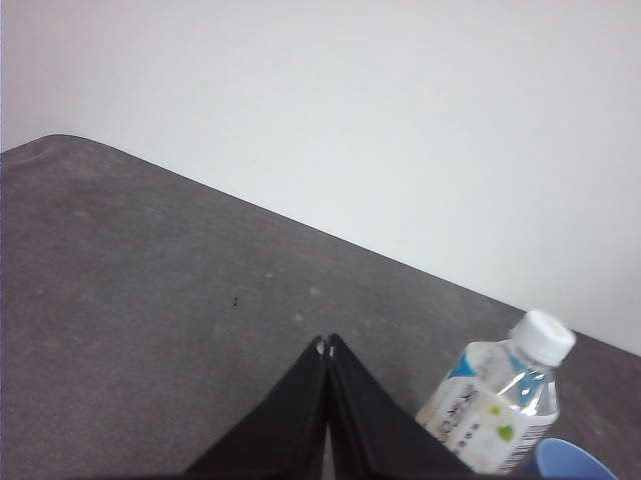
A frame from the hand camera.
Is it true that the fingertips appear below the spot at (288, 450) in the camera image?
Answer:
no
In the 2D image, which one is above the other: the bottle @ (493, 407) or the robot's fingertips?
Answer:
the robot's fingertips
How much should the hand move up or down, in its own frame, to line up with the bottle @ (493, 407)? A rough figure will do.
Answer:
down by 11 cm
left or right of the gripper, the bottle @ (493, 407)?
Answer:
right
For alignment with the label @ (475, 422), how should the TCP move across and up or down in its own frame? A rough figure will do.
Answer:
right by 9 cm, then down by 12 cm
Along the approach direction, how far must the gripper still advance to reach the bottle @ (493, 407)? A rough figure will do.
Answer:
approximately 11 cm
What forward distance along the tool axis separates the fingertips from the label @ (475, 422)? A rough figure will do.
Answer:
approximately 11 cm
